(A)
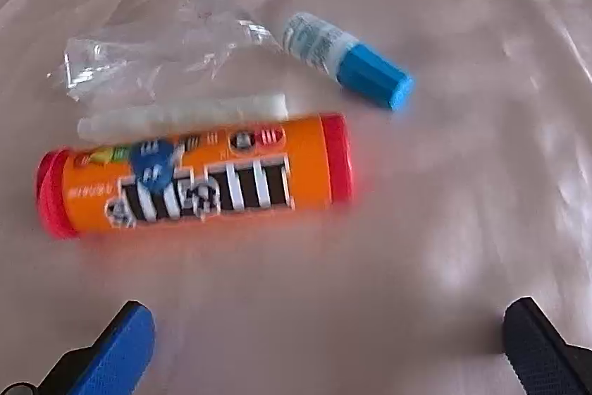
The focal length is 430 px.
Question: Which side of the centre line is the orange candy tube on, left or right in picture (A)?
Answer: left

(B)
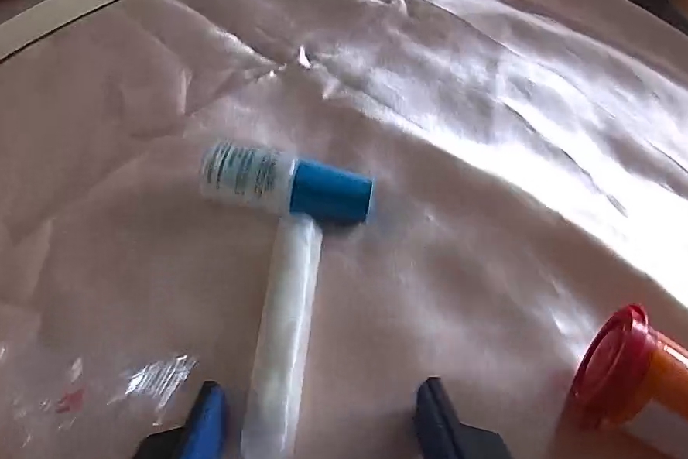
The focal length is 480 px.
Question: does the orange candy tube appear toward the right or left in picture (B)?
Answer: right

